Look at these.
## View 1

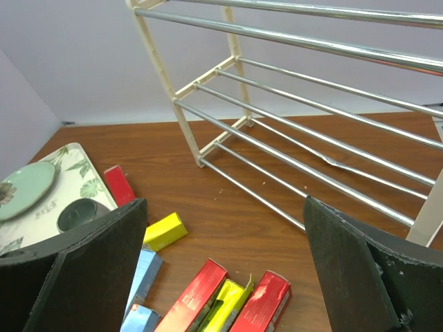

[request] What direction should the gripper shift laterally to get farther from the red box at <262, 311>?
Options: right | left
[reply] left
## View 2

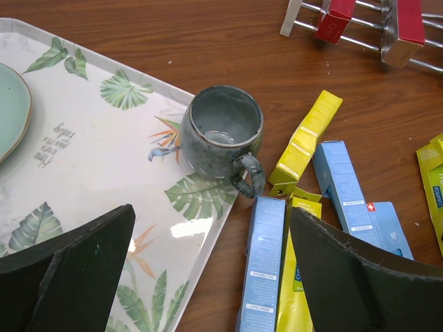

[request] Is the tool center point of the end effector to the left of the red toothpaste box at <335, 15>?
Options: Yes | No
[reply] Yes
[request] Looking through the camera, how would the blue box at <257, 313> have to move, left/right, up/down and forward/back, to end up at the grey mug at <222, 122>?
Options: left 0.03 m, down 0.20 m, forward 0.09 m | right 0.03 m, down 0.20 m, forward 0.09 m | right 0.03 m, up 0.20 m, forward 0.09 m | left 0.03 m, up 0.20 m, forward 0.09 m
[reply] left 0.03 m, up 0.20 m, forward 0.09 m
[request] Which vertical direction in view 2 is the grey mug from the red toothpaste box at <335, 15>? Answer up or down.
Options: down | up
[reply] down
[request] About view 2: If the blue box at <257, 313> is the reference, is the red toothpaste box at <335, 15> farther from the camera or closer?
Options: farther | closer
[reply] farther
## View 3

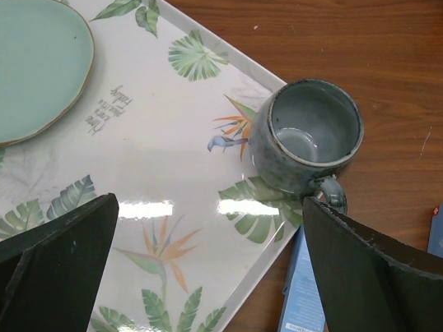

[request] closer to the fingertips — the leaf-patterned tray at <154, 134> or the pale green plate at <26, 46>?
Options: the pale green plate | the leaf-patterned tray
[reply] the leaf-patterned tray
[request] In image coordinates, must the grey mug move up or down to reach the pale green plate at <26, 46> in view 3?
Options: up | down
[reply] up
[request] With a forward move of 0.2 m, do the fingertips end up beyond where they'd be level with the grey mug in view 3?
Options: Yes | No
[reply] Yes
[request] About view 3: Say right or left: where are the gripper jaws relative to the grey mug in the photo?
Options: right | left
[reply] left
